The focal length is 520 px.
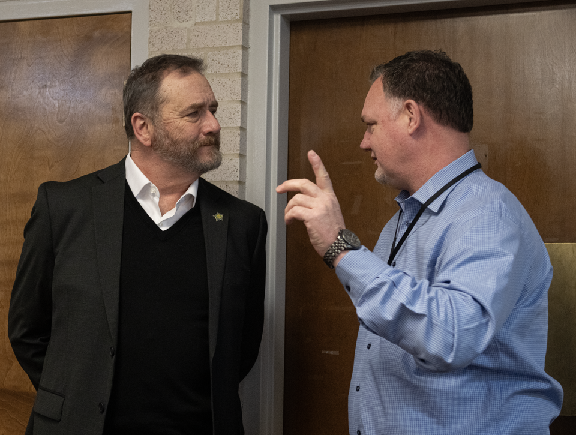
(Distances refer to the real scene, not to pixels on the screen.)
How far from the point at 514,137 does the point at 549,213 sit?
0.38 metres

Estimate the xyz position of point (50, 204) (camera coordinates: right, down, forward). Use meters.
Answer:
(-0.88, -0.05, 1.94)

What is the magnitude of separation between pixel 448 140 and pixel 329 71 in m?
1.20

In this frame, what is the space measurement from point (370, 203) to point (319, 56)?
2.58 feet

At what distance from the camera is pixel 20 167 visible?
278 centimetres

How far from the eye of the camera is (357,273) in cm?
124

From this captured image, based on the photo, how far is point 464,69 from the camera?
2453 mm

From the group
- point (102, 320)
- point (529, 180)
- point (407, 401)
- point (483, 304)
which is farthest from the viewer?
point (529, 180)

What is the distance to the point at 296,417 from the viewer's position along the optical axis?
261 cm

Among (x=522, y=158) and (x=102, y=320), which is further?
(x=522, y=158)

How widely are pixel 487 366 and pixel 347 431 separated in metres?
1.37

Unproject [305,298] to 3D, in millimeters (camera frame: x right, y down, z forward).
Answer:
(86, 406, 2633)

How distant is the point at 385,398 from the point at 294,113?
5.27 feet

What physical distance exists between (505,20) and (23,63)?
2.45m

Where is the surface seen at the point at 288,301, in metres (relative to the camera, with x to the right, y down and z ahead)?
(0.00, 0.42, 2.65)

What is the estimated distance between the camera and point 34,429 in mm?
1863

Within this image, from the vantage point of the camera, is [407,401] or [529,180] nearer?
[407,401]

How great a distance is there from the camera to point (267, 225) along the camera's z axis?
2.40 meters

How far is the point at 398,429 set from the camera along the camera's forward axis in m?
1.40

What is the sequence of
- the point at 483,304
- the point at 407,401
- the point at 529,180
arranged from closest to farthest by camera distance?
the point at 483,304 < the point at 407,401 < the point at 529,180

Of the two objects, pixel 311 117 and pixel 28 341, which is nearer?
pixel 28 341

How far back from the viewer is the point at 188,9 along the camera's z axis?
256 cm

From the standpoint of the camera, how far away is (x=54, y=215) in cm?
193
